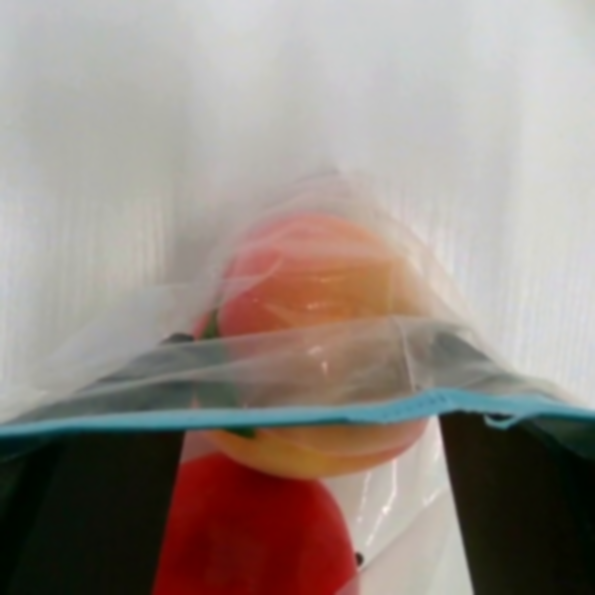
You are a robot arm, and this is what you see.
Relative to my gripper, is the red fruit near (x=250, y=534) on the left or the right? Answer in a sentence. Measured against the claw, the red fruit near (x=250, y=534) lies left.
